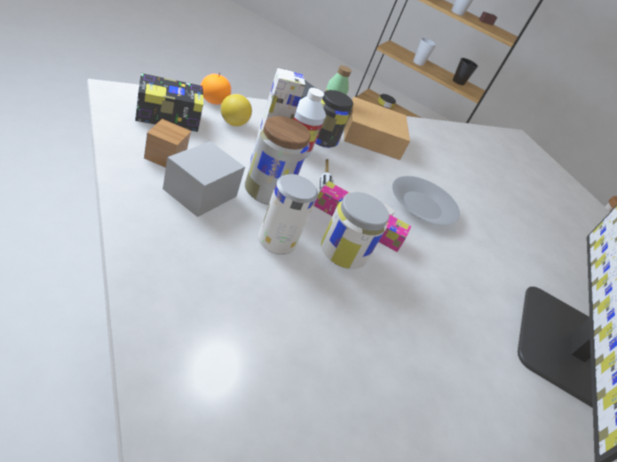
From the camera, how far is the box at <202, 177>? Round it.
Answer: around 76 centimeters
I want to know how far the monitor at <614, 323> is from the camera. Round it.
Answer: around 73 centimeters
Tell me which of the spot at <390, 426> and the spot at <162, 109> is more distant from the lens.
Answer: the spot at <162, 109>
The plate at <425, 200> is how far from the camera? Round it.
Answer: around 105 centimeters
